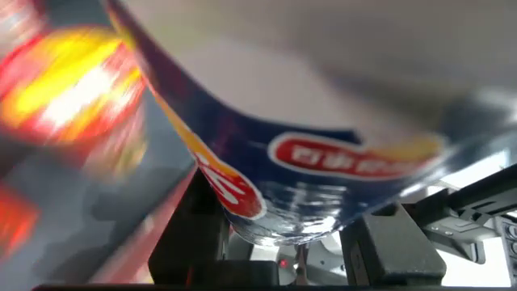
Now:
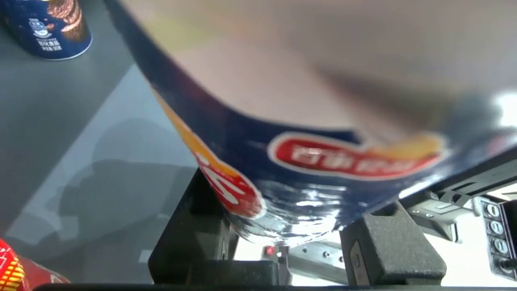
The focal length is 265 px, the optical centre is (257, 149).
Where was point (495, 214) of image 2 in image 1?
out of view
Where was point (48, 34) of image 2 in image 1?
out of view
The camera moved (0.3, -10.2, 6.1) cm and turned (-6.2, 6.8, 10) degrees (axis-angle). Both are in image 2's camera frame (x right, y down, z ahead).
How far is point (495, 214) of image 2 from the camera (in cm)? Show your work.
In image 1: out of view, so can't triangulate
Depth by eye ≈ 44.5 cm
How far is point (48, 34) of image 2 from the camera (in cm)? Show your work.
In image 1: out of view, so can't triangulate
Depth by eye ≈ 24.6 cm
